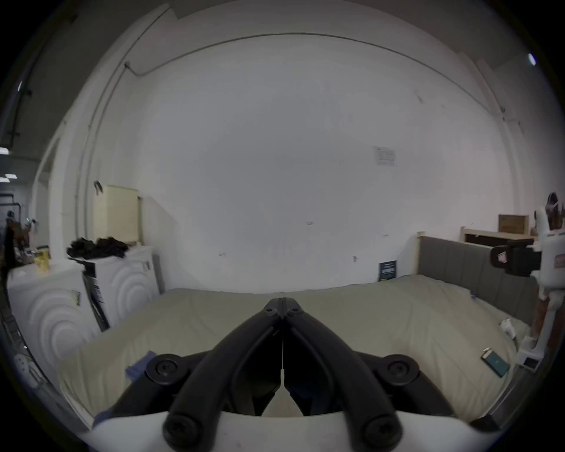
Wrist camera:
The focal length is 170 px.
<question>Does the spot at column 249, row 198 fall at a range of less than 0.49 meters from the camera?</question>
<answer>no</answer>
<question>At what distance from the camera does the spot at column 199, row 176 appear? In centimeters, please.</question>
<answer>116.0 centimeters</answer>
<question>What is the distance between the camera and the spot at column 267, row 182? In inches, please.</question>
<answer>45.5 inches</answer>
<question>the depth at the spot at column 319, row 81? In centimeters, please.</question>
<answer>110.4 centimeters</answer>
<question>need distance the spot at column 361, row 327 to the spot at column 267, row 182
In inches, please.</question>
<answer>41.3 inches</answer>
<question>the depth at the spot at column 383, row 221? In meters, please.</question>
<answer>1.152 meters</answer>
